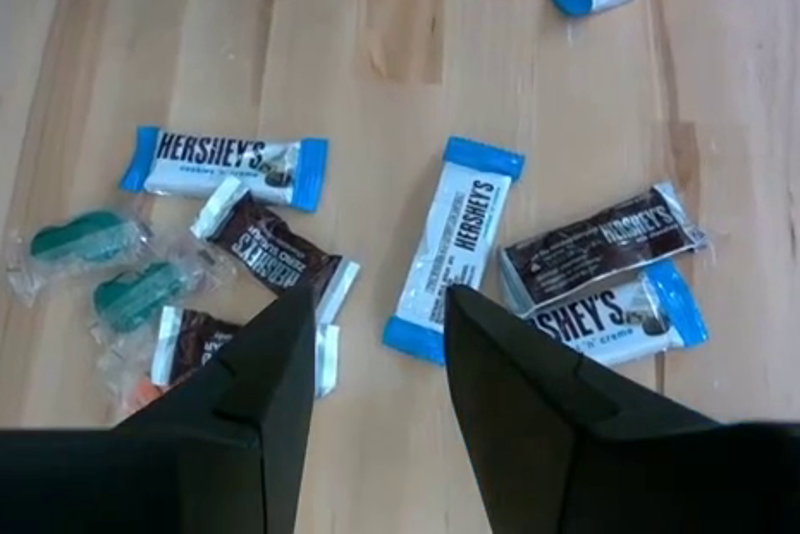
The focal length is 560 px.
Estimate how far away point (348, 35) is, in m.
0.276
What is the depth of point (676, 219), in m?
0.226
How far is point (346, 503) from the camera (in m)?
0.220
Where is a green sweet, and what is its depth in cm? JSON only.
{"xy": [133, 295], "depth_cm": 23.9}
